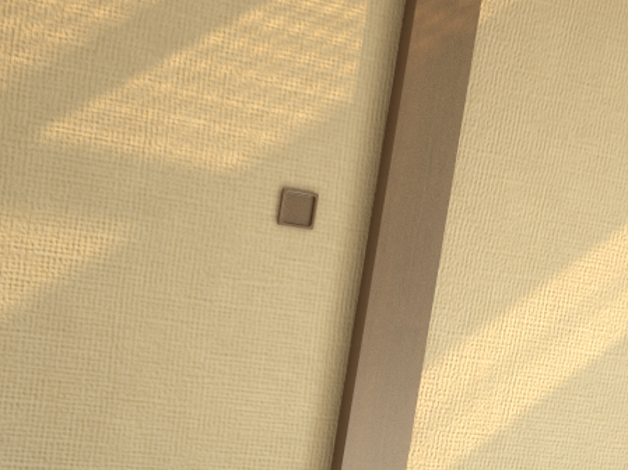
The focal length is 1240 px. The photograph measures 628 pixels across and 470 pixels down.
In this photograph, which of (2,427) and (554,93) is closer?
(2,427)

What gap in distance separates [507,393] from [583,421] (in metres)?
0.28

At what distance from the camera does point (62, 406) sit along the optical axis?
3.19 meters

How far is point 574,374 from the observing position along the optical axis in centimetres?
362

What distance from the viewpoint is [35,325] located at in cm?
316

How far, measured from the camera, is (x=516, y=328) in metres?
3.56

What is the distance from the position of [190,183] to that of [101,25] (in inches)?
17.7

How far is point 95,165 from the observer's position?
3.19m

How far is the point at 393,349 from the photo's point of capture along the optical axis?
3.37 meters

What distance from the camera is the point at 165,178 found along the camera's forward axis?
324cm

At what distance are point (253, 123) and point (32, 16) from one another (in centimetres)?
60

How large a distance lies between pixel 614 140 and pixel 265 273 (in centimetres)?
113

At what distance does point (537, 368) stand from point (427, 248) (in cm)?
54

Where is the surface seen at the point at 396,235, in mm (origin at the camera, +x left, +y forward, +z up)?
(-224, 3354, -2)

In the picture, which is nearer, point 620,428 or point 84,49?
point 84,49

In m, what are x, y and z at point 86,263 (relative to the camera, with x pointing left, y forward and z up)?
(0.57, 3.19, -0.07)

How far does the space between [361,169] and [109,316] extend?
771 mm

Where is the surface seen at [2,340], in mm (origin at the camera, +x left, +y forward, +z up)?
(757, 3142, -260)

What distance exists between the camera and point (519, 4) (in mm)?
3512

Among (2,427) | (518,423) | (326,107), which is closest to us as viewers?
(2,427)

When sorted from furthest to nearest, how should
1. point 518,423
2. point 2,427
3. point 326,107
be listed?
1. point 518,423
2. point 326,107
3. point 2,427

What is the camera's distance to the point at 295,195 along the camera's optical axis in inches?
132

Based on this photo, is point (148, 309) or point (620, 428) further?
point (620, 428)
